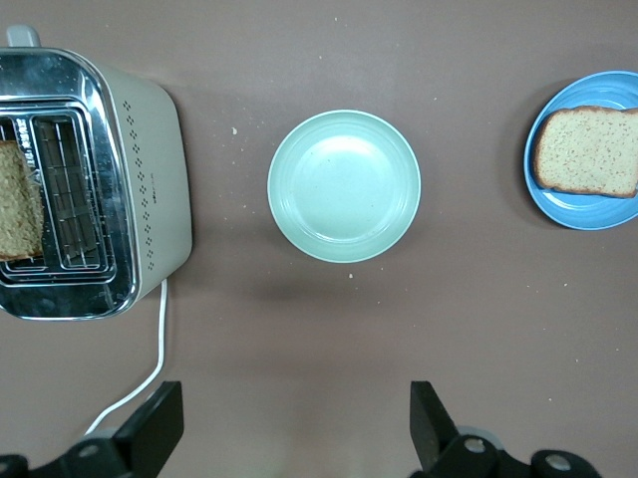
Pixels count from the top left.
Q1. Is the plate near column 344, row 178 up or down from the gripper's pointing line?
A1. up

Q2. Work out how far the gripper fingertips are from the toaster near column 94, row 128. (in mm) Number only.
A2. 299

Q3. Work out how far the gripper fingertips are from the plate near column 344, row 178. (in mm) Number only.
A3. 385

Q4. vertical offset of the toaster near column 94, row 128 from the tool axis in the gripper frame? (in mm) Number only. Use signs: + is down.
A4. -146

